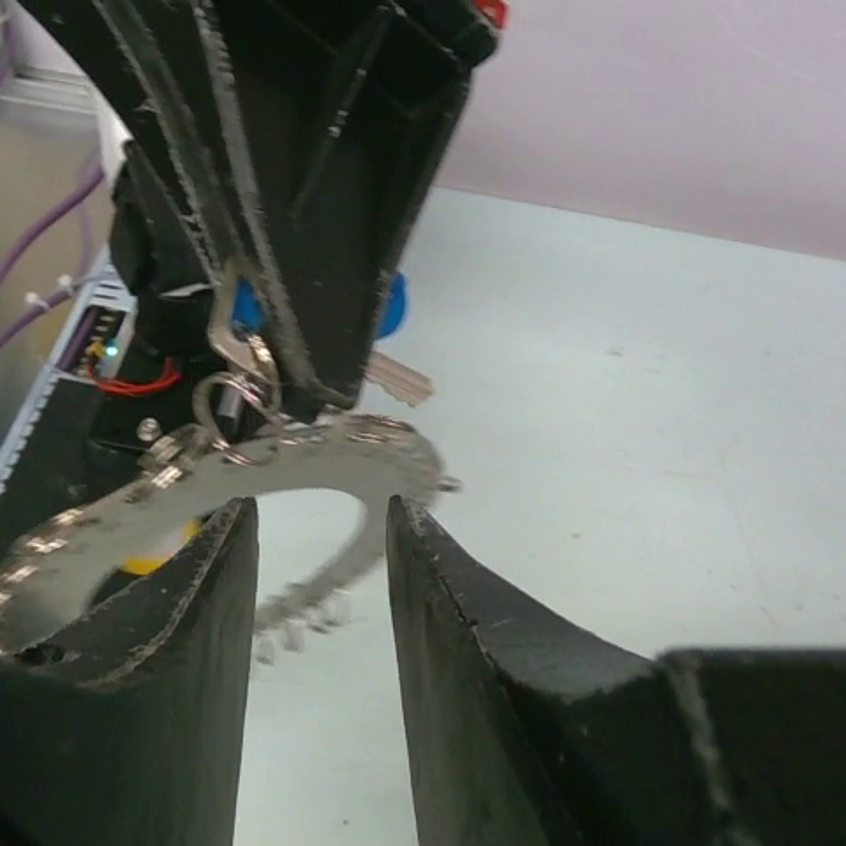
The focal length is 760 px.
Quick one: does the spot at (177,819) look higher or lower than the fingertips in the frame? Lower.
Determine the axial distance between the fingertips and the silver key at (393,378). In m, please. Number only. 0.030
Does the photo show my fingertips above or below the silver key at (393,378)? Below.
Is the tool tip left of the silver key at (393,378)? Yep.
